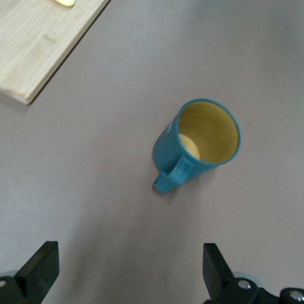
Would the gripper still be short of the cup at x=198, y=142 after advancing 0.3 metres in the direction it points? no
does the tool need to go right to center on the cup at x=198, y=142 yes
